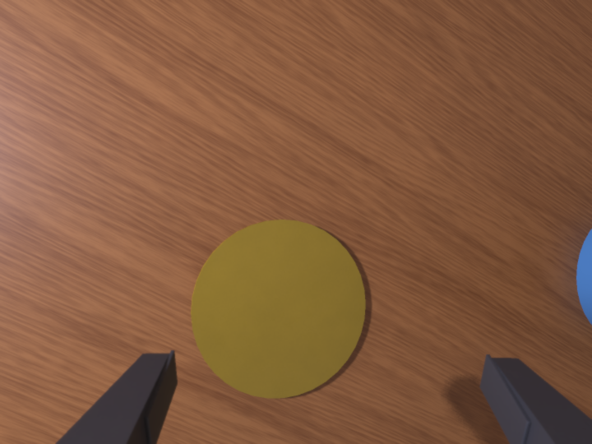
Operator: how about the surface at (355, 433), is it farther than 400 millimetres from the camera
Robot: no
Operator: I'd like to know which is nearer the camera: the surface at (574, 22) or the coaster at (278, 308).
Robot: coaster at (278, 308)
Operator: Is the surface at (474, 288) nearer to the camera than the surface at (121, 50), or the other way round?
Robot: surface at (121, 50)
